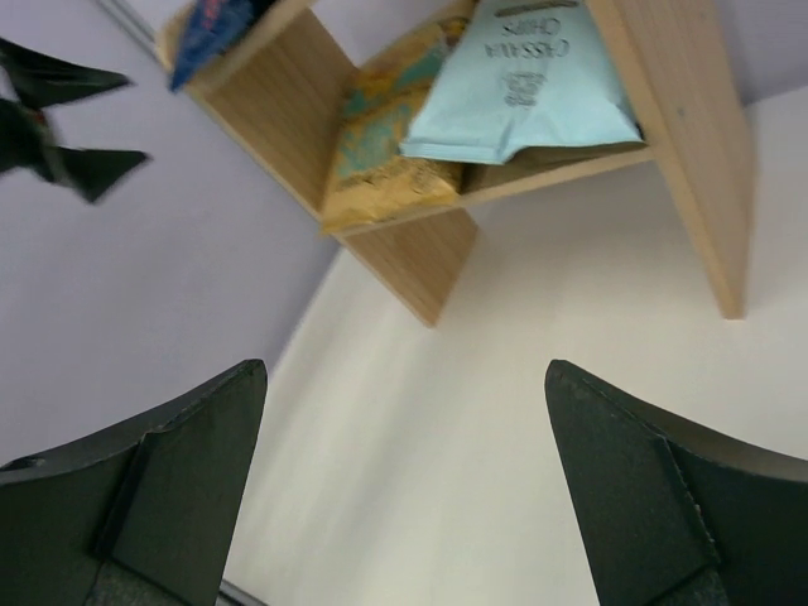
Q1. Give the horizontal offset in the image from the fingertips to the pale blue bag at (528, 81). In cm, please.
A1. For the pale blue bag: 9.2 centimetres right.

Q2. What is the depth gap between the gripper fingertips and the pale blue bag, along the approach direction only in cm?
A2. The pale blue bag is 28.4 centimetres ahead.

